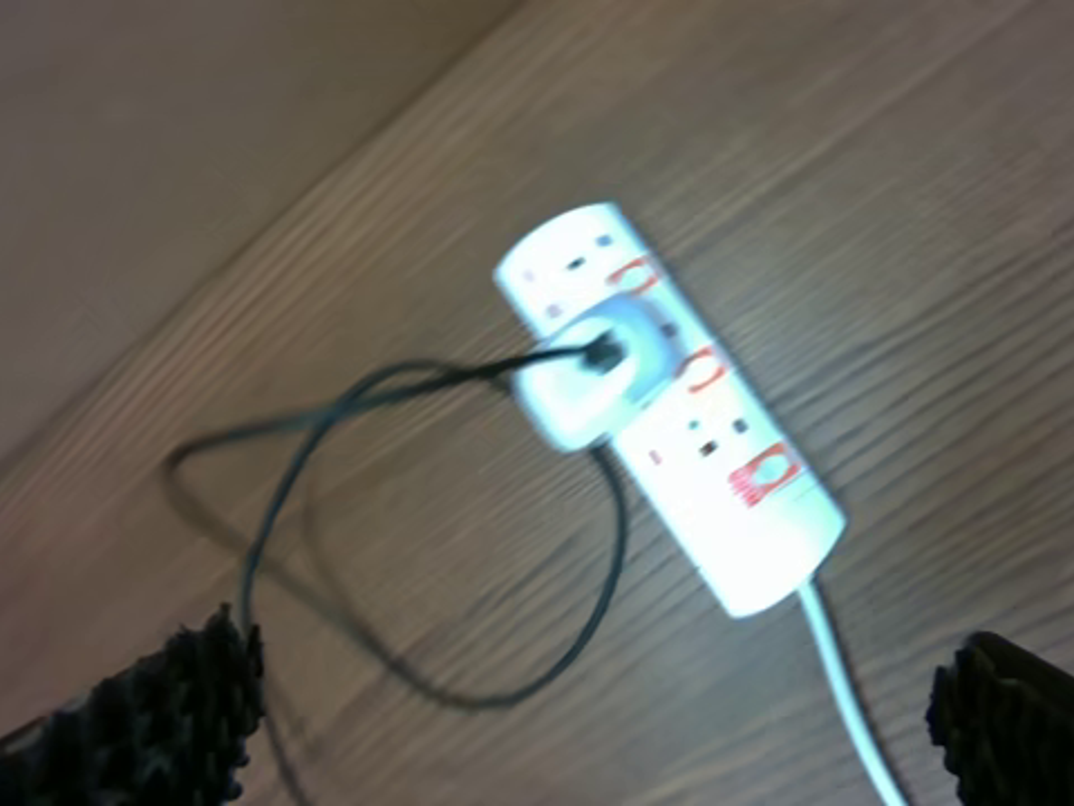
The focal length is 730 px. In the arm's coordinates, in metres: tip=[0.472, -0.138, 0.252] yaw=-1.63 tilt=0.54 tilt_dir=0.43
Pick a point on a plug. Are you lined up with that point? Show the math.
Plug: at (585, 395)
Where the gripper would land: (763, 502)
Error right in the image ≈ -0.074 m
Error up in the image ≈ 0.047 m
Image right, in the arm's axes = (cos(yaw), sin(yaw)) = (cos(-1.63), sin(-1.63)) = (-0.059, -0.998)
Image up, in the arm's axes = (-sin(yaw), cos(yaw)) = (0.998, -0.059)
Move = error right × image right + error up × image up = -0.074 × (-0.059, -0.998) + 0.047 × (0.998, -0.059) = (0.051, 0.071) m
New position = tip + move = (0.472, -0.138) + (0.051, 0.071) = (0.523, -0.067) m
Distance to move = √(0.051² + 0.071²) = 0.087 m
Lined up (within 0.02 m)? 0.087 ≥ 0.02, so no
